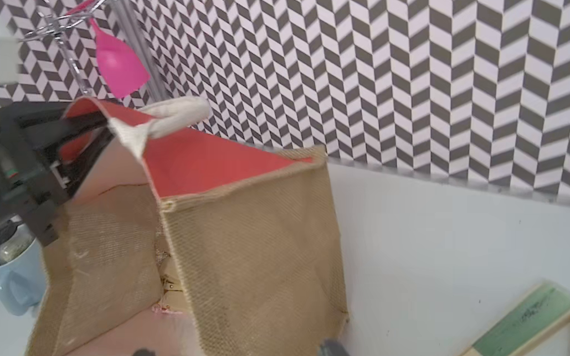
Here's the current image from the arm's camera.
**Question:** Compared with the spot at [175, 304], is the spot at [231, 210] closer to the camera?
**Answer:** yes

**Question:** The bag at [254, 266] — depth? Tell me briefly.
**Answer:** The bag at [254, 266] sits 255 mm from the camera.

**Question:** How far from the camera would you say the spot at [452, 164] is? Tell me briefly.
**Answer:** The depth at the spot at [452, 164] is 558 mm.

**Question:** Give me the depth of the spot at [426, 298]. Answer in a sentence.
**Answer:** The distance from the camera to the spot at [426, 298] comes out to 469 mm.

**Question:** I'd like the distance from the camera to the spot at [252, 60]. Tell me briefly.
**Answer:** The depth at the spot at [252, 60] is 588 mm.

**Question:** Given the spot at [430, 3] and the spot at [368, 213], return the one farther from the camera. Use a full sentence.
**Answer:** In this photo, of the spot at [430, 3] and the spot at [368, 213], the more distant one is the spot at [368, 213].

